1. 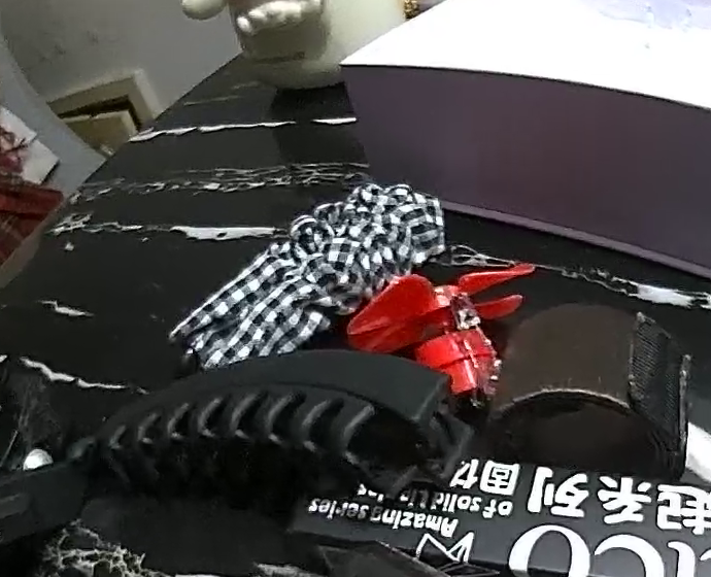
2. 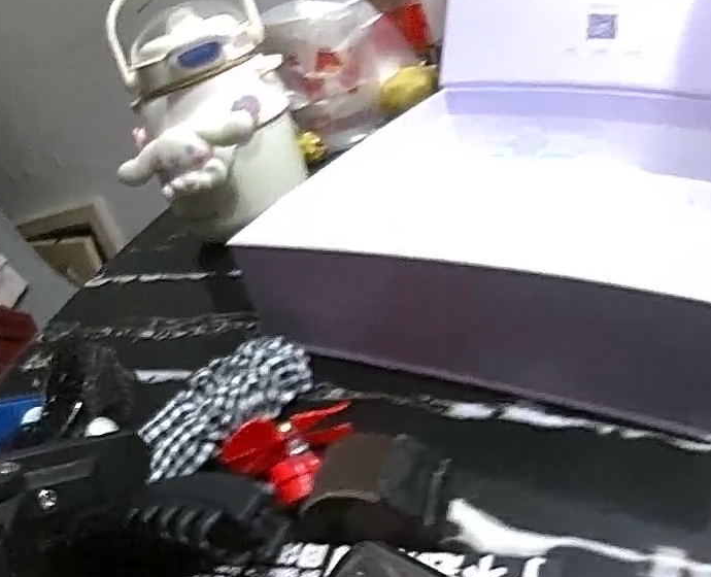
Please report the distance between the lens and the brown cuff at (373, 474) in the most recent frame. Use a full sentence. The distance between the camera and the brown cuff at (373, 474) in the most recent frame comes out to 172 mm.
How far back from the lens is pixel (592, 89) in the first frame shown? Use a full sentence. Along the camera's viewing axis, pixel (592, 89) in the first frame shown is 166 mm out.
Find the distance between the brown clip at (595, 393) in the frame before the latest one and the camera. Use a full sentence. The brown clip at (595, 393) in the frame before the latest one has a depth from the camera of 109 mm.
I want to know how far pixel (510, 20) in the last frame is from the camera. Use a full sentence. Looking through the camera, pixel (510, 20) in the last frame is about 397 mm away.
